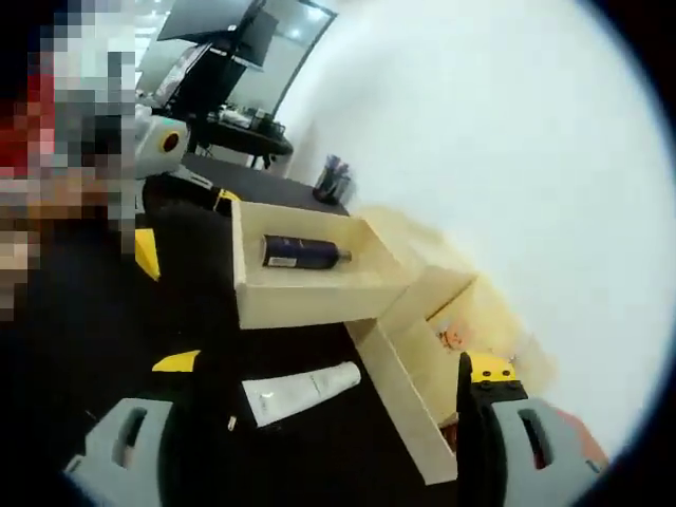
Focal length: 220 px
1. What's the depth to the spot at 437,323? Report lengths in millimeters.
The spot at 437,323 lies at roughly 289mm from the camera.
2. What's the depth to the spot at 227,313? Report lengths in millimeters.
The spot at 227,313 lies at roughly 221mm from the camera.
3. What's the depth to the spot at 414,251? Report lengths in millimeters.
The spot at 414,251 lies at roughly 219mm from the camera.
4. What's the depth to the spot at 508,184? Report lengths in millimeters.
The spot at 508,184 lies at roughly 293mm from the camera.
